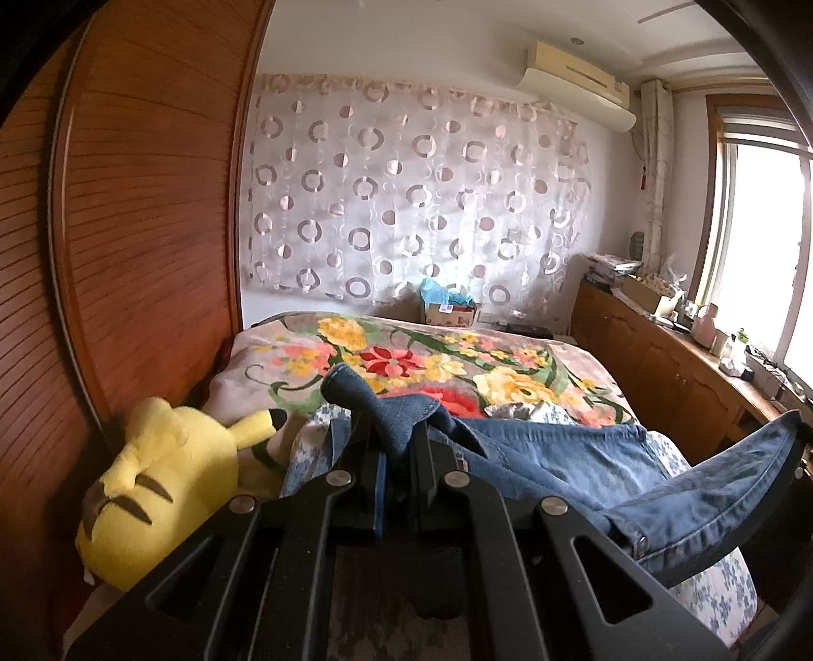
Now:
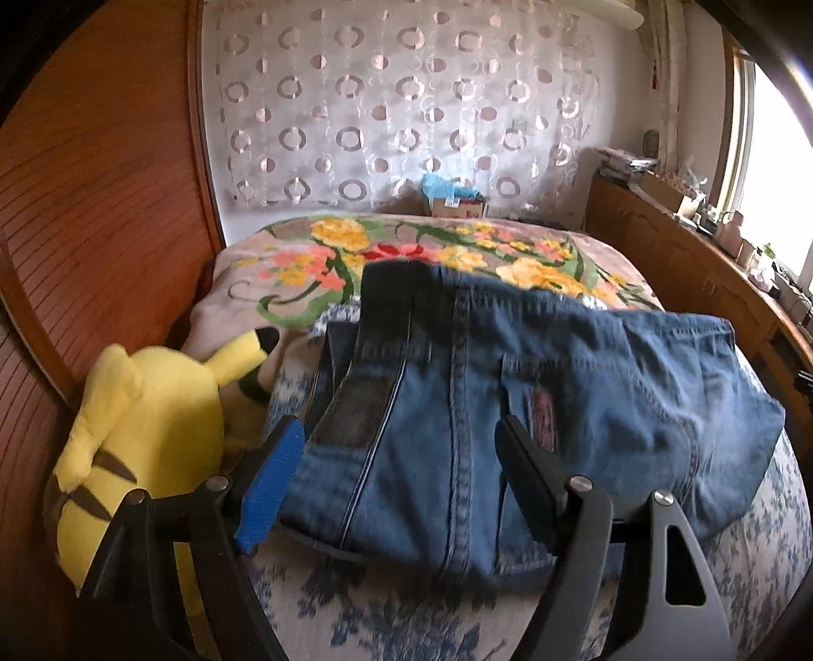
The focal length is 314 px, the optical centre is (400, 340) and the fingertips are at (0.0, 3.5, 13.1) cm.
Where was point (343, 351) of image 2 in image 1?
[341, 439]
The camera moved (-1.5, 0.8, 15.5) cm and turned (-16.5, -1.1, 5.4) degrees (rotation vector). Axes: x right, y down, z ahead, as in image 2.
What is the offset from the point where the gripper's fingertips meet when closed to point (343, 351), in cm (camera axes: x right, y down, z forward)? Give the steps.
In image 1: (341, 439)
Lens distortion: too large to triangulate
Depth ≈ 24.9 cm
Right of the camera = (x - centre x) * depth / focal length = (343 - 400) * 24.9 / 314 = -4.5 cm
Down from the camera = (y - centre y) * depth / focal length = (351 - 340) * 24.9 / 314 = 0.9 cm
Offset = (right, down, depth) - fingertips = (-4.5, 0.9, 24.9) - (0.0, 3.5, 13.1) = (-4.5, -2.6, 11.8) cm
Between the fingers? no
